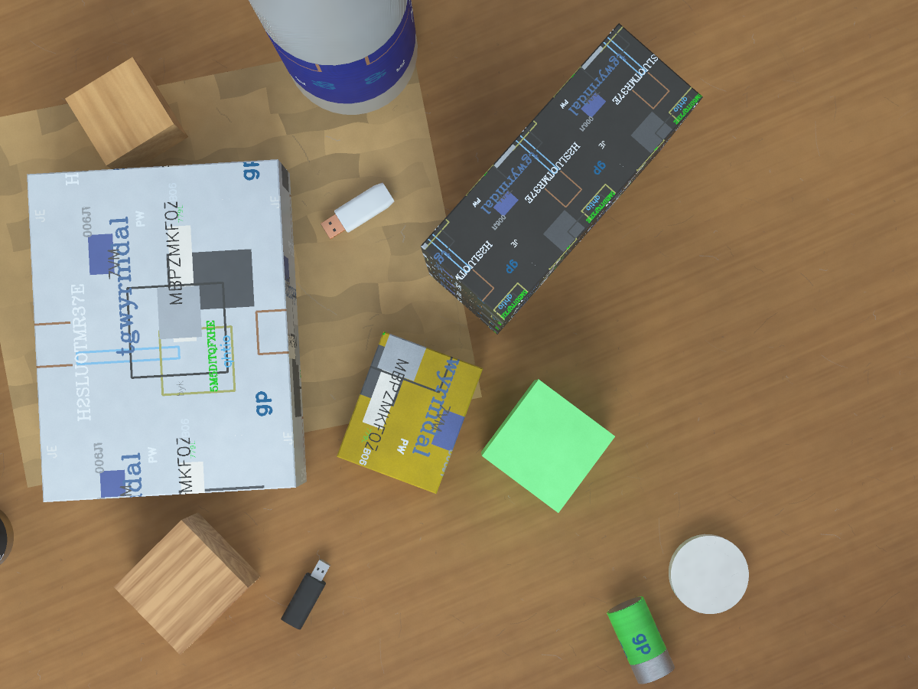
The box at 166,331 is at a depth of 951 millimeters.
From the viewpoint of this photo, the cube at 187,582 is 951 millimeters away.
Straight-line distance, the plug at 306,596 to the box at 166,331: 196 millimeters.
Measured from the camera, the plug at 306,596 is 996 millimeters away.
